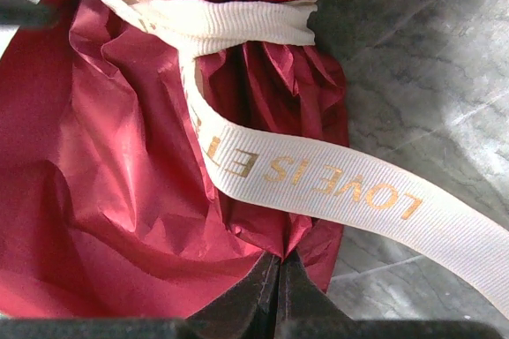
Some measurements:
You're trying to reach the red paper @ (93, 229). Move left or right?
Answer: left
